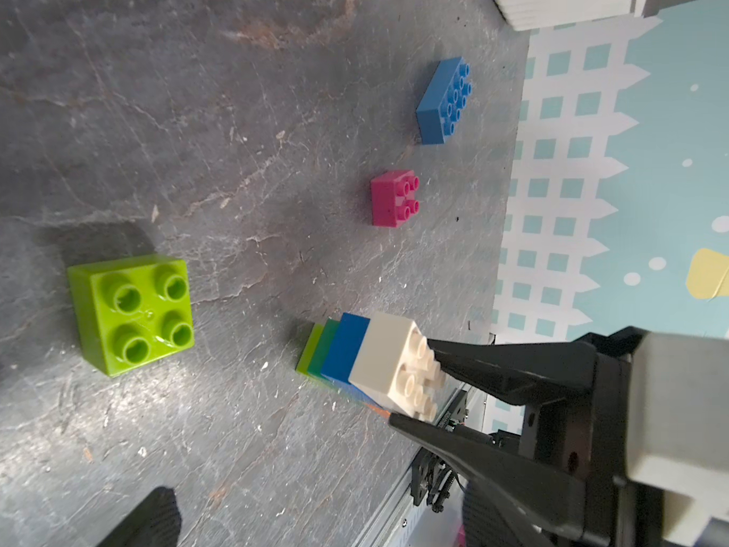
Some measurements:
Determine whether the blue block at (448, 91) lies to the right or left of the gripper in image coordinates.
A: left
B: right

B

Horizontally in the image, is the lime green square brick at (129, 295) on the left or the right of the blue block at (448, 91)?
A: right
B: left

B

Seen from the camera, does the blue block at (448, 91) have to move closer or farther to get over to the lime green square brick at (129, 295)?
A: closer
B: farther

A

In the image, should the lime green square brick at (129, 295) move up or down to reach the blue block at (448, 91)?
A: down
B: up

B

